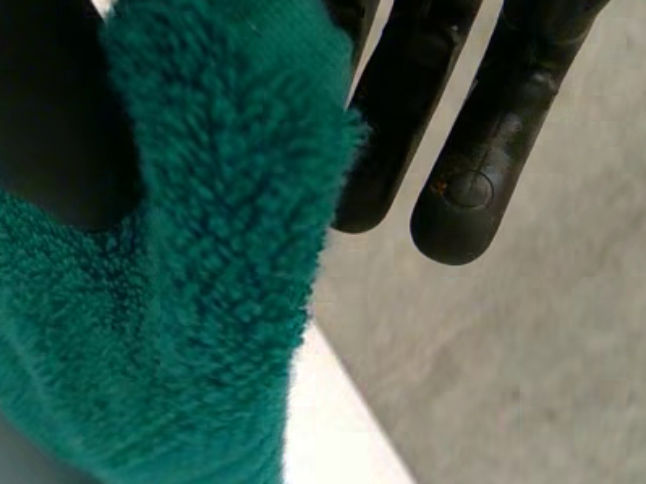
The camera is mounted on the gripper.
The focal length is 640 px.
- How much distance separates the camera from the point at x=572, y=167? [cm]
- 73.9 centimetres
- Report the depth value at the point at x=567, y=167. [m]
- 0.742 metres
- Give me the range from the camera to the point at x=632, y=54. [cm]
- 73.6 centimetres
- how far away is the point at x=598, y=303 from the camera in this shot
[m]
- 0.699 metres
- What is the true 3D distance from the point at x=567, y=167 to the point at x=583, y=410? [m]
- 0.264 metres
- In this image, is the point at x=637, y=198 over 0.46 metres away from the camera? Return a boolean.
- true
